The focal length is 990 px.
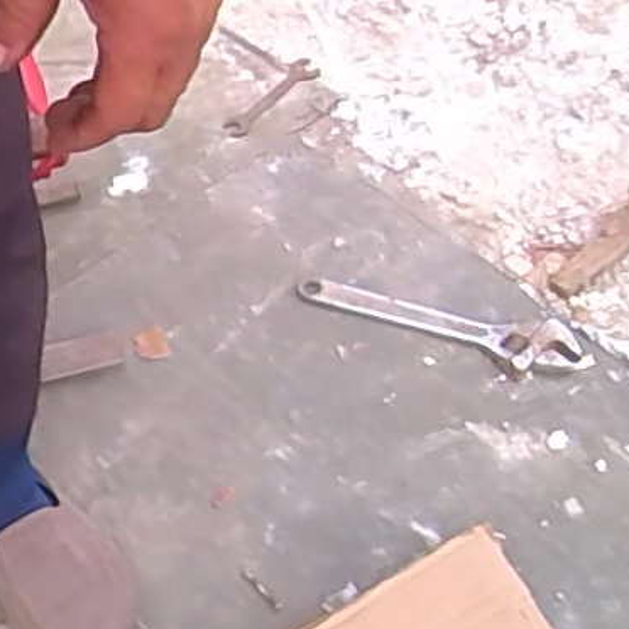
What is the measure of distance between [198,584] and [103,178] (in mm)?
468

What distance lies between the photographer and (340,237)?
40.96 inches

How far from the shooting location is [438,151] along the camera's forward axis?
115.4cm

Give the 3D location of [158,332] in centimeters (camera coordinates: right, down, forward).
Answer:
(-15.4, 1.8, 97.9)

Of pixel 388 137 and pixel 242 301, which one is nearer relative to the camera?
pixel 242 301

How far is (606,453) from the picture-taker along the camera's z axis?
905 mm

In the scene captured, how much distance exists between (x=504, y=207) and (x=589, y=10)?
0.351 m

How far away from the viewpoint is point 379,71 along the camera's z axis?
48.41 inches

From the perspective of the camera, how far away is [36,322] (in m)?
0.664

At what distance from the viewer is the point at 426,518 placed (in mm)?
867

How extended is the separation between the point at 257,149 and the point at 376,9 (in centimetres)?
29.0

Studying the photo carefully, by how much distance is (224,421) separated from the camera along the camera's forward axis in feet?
3.018

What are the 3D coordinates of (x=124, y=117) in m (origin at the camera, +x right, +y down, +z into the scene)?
(-0.080, -0.083, 0.420)

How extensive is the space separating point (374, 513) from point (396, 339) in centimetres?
18.5

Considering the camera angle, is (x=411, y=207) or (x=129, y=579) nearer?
(x=129, y=579)

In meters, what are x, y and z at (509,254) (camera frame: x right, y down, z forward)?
(0.210, -0.064, 1.065)

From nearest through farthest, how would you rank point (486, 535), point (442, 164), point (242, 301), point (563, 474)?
point (486, 535) < point (563, 474) < point (242, 301) < point (442, 164)

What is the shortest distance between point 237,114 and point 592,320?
0.472 metres

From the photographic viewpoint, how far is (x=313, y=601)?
2.669 feet

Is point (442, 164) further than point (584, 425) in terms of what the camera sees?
Yes

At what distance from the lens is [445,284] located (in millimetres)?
1021

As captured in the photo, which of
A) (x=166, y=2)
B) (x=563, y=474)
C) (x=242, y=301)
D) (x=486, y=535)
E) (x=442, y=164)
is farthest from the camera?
(x=442, y=164)

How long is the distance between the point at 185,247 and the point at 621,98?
584mm
